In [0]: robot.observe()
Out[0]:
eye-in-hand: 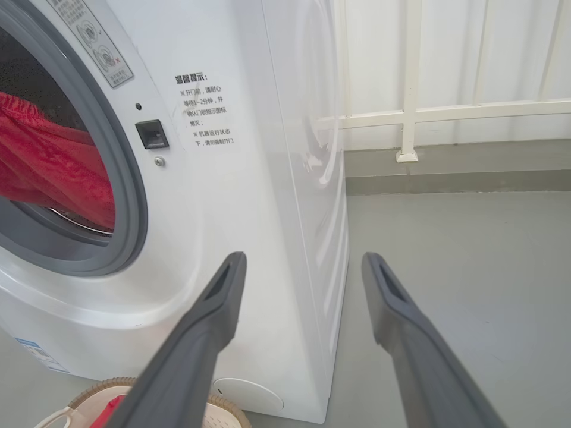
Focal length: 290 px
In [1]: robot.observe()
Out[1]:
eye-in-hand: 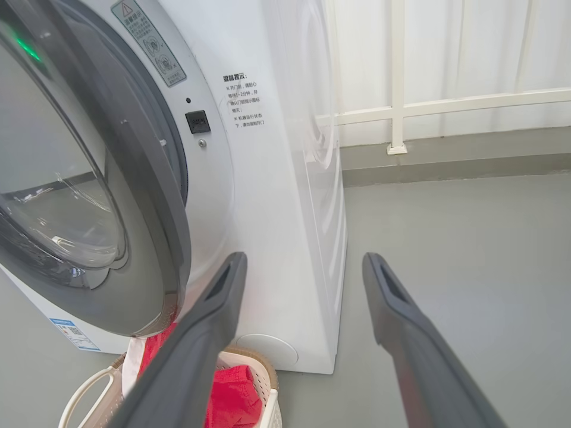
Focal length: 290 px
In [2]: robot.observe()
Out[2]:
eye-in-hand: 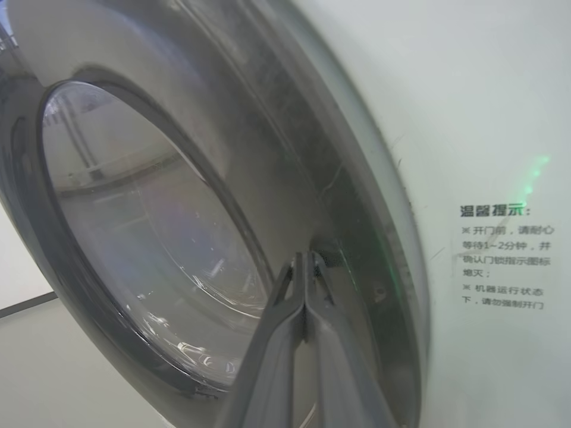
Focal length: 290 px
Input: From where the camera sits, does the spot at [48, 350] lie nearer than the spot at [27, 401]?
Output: nope
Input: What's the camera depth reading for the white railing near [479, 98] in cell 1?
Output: Roughly 0.870 m from the viewpoint.
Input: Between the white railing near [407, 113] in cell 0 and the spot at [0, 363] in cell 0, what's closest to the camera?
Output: That's the spot at [0, 363] in cell 0.
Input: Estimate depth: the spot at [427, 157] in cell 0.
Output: Looks like 0.906 m.
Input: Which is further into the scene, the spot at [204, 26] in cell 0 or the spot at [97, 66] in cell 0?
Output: the spot at [97, 66] in cell 0
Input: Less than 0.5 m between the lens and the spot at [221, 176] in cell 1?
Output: yep
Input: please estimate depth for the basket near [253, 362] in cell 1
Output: Close to 0.406 m.
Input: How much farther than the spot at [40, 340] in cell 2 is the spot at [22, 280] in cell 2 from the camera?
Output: The spot at [22, 280] in cell 2 is 0.172 m farther back.
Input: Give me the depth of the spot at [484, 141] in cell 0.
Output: About 0.921 m.
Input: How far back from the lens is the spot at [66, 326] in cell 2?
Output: Roughly 1.026 m.
